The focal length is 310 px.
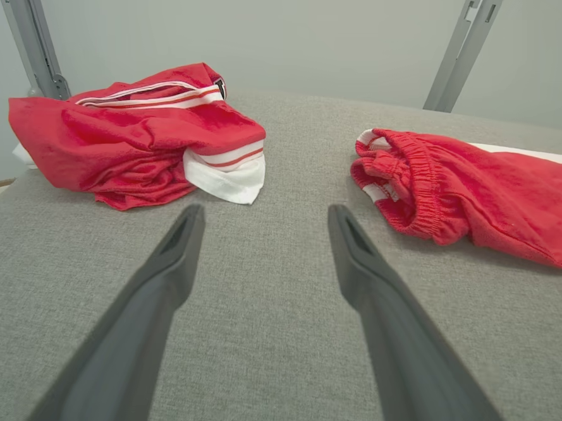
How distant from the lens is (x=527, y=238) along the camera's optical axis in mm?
237

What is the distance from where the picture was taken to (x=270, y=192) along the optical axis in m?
0.281

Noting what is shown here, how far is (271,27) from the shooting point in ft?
2.266

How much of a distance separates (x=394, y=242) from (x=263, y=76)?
2.104 ft

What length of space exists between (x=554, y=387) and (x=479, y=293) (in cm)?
6.7

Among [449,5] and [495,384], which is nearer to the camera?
[495,384]

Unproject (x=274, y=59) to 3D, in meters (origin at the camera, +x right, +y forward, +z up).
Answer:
(-0.014, 0.737, 0.369)

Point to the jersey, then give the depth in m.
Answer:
[136, 137], 0.247 m

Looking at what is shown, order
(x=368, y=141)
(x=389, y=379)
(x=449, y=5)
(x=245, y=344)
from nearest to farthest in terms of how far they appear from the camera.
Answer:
(x=389, y=379) < (x=245, y=344) < (x=368, y=141) < (x=449, y=5)

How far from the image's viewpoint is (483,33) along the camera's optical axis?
68.1 centimetres

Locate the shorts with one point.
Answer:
(485, 201)

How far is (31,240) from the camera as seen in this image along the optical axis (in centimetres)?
22.4

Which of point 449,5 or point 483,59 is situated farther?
point 483,59

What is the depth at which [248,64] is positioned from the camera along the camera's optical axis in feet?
2.446

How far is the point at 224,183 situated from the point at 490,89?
2.608 ft

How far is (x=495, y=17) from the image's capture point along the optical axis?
25.95 inches

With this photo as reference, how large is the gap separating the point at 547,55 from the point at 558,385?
806 mm

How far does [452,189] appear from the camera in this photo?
23.6 cm

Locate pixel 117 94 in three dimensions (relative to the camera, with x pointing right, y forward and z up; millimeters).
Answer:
(-188, 337, 134)
